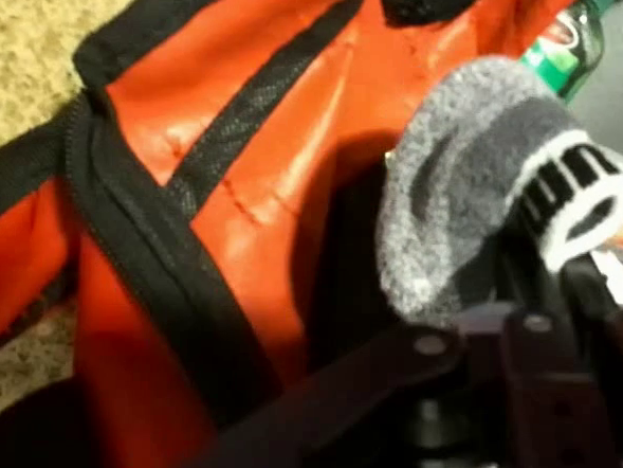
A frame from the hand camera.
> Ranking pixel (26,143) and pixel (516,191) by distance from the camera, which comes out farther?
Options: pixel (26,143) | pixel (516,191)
pixel (26,143)
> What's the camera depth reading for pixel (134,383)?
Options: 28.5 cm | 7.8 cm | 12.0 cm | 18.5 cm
18.5 cm
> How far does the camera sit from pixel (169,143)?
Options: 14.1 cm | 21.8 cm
21.8 cm
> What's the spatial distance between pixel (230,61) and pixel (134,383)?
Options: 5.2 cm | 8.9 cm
8.9 cm
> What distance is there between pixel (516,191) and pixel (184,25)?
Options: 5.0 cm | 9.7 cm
9.7 cm
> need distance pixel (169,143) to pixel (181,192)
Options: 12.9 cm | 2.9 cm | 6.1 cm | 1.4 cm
1.4 cm
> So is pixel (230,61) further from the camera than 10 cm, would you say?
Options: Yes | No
Yes
